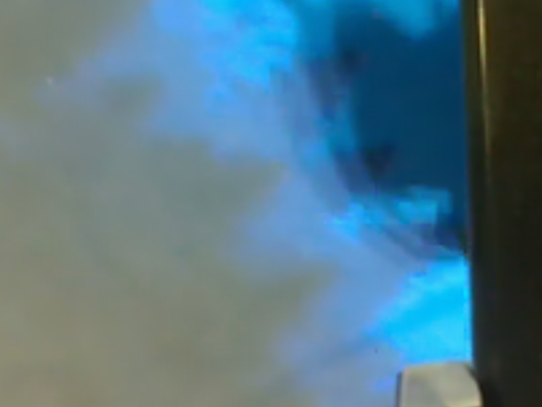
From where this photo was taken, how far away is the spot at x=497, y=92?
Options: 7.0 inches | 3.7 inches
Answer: 7.0 inches
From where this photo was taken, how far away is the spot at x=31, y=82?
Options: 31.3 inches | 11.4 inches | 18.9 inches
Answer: 11.4 inches
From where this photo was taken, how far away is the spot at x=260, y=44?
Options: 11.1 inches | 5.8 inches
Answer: 11.1 inches
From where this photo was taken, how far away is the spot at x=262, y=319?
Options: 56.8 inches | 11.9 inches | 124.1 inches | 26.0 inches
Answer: 11.9 inches
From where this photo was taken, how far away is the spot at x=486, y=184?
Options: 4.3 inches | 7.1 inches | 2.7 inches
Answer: 7.1 inches
